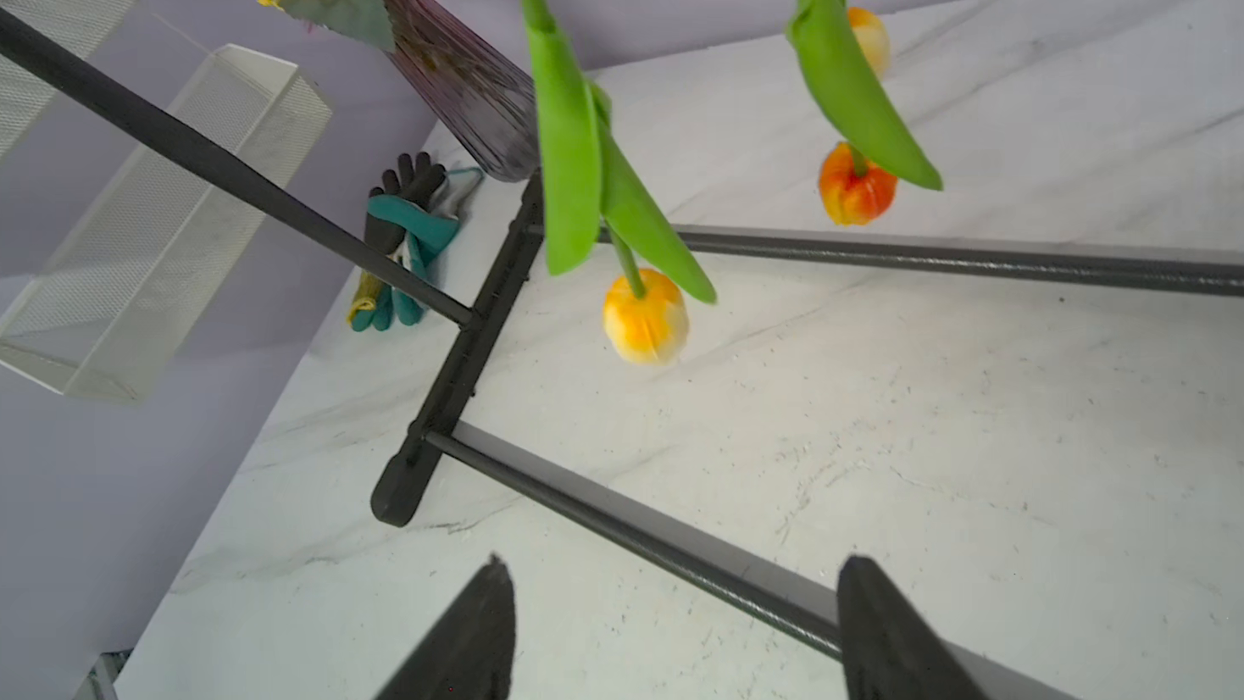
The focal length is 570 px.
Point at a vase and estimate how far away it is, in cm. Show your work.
Pixel: (462, 75)
Edge pixels: (417, 91), (480, 37)
Span in the image = sqrt((480 - 417)**2 + (91 - 37)**2) = 83 px
Real span ~ 7.4 cm
Distance = focal length * real span / span in the image = 570 * 7.4 / 83 = 50.8 cm
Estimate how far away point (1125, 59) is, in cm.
32.5
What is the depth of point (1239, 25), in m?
0.301
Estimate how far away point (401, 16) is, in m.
0.478
